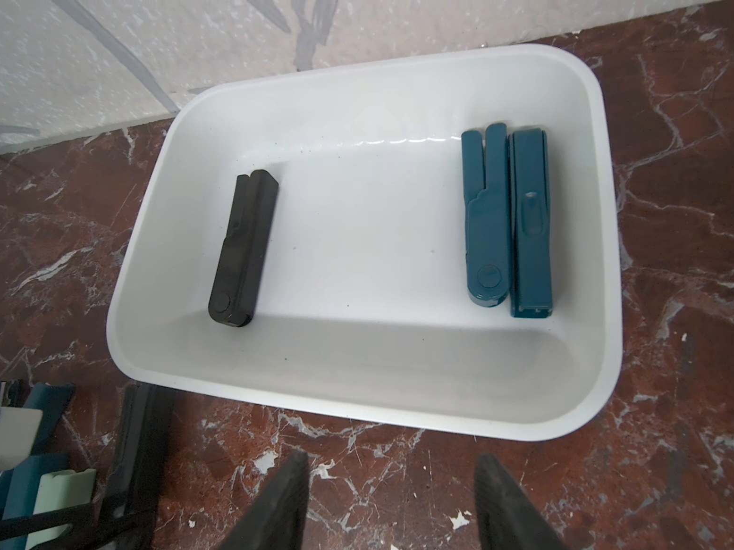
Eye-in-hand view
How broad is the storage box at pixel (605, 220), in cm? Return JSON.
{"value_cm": 25.1}
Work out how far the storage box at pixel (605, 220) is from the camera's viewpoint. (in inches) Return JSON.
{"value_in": 7.2}
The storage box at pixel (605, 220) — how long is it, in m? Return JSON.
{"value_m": 0.357}
